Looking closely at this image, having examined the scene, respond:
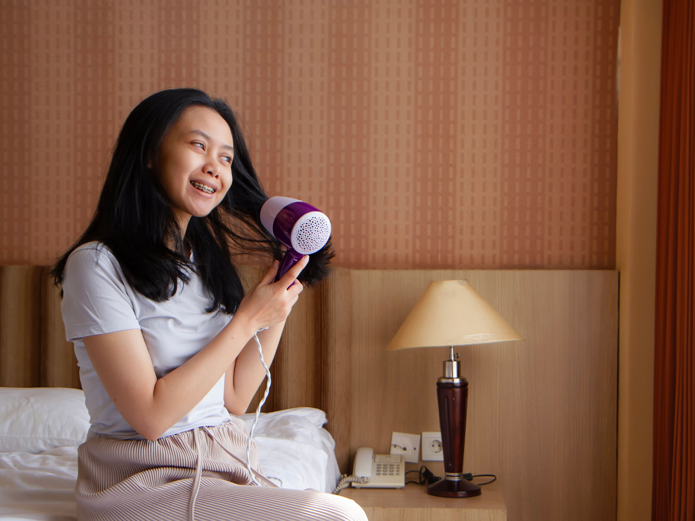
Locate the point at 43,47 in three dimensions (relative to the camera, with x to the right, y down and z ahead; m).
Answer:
(-1.19, -0.83, 2.55)

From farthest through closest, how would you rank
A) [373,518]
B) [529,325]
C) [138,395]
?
[529,325]
[373,518]
[138,395]

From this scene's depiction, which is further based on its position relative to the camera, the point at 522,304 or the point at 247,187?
the point at 522,304

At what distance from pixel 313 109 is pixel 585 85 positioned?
0.99m

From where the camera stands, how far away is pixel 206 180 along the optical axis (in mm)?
1201

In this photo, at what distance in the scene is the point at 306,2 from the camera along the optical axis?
245 cm

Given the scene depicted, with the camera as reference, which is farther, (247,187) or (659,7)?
(659,7)

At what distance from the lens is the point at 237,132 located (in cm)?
134

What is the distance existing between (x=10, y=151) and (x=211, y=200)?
1746 millimetres

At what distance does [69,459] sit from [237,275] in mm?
751

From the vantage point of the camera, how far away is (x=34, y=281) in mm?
2397

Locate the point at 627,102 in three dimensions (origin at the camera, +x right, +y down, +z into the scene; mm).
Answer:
(951, -537, 2188)

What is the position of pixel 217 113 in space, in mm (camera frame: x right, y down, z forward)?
(-253, -287, 1270)

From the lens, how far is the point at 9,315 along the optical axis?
93.8 inches

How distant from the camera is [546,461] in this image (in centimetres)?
226

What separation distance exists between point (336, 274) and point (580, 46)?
1208mm

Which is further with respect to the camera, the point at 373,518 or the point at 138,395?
the point at 373,518

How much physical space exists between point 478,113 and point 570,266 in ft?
2.14

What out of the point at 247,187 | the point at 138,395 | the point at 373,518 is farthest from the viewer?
the point at 373,518

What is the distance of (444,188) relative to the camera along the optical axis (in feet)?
7.84

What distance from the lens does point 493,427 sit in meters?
2.28

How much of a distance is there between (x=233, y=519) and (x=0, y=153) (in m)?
2.14

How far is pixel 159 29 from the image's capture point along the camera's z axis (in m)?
2.50
